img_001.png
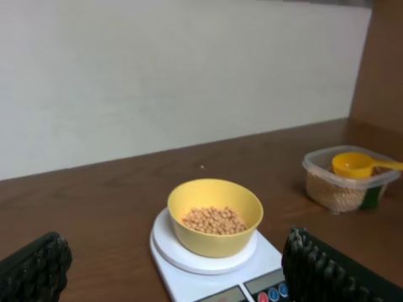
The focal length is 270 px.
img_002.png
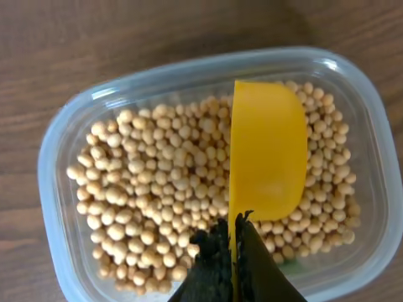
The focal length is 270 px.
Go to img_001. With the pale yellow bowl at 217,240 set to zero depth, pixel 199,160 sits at 35.3 centimetres.
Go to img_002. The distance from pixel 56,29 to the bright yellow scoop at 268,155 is 18.1 centimetres.
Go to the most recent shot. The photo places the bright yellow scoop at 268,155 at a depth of 10.9 centimetres.
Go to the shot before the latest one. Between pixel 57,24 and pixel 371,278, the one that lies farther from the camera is pixel 57,24.
